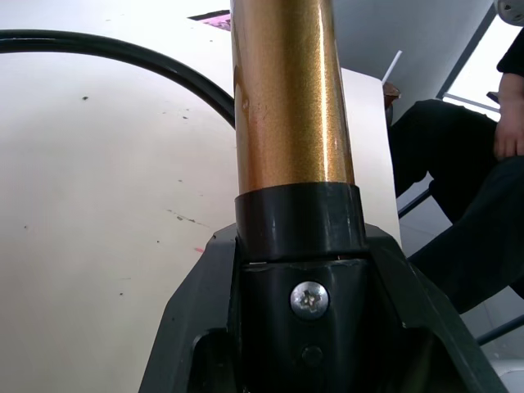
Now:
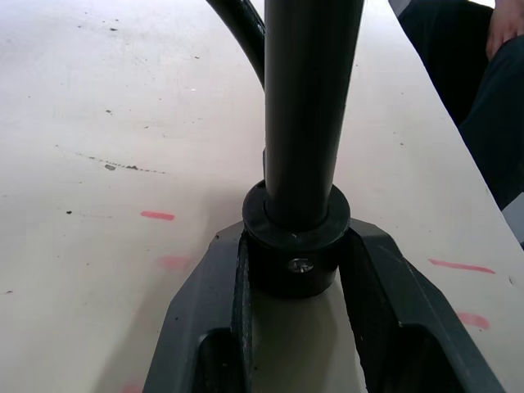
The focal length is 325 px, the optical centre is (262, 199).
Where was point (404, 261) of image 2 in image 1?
on the gripper
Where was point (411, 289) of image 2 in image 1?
on the gripper
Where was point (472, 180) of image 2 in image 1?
hidden
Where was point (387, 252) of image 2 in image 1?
on the gripper
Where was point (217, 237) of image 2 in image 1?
on the gripper
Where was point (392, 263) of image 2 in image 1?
on the gripper
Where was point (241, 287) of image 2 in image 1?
on the gripper
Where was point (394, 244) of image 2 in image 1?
on the gripper
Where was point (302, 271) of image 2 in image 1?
on the gripper
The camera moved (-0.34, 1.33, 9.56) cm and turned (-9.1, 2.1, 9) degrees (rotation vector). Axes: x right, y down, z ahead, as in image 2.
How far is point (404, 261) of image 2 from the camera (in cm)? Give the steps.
In image 1: it moves with the camera, so can't triangulate
Depth ≈ 6.9 cm
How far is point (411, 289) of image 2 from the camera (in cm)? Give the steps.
In image 1: it moves with the camera, so can't triangulate
Depth ≈ 6.4 cm
